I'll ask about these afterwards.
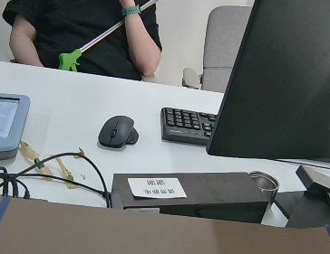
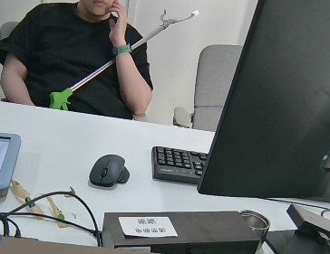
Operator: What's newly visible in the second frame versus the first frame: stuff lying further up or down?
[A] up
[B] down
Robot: [A]
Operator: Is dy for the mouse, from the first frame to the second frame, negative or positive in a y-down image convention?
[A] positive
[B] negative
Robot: [A]
